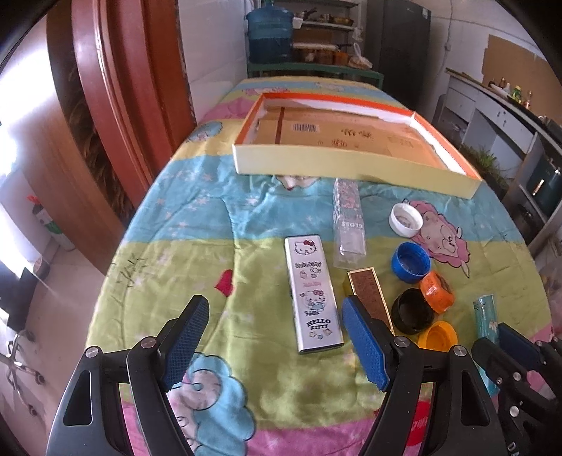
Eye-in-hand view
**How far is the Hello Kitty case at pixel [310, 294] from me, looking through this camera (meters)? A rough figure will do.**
0.12 meters

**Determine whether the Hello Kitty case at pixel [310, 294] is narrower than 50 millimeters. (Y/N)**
Y

